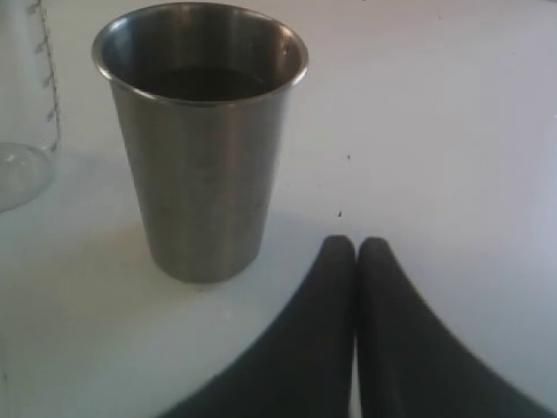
<question>How far does the arm still need to advance before the fingertips are even with the measuring cup @ [22, 108]? Tell me briefly.</question>
<answer>18.2 centimetres in the pointing direction.</answer>
<question>Would you say the measuring cup @ [22, 108] is left or right of the gripper? Tell me briefly.</question>
<answer>My answer: left.</answer>
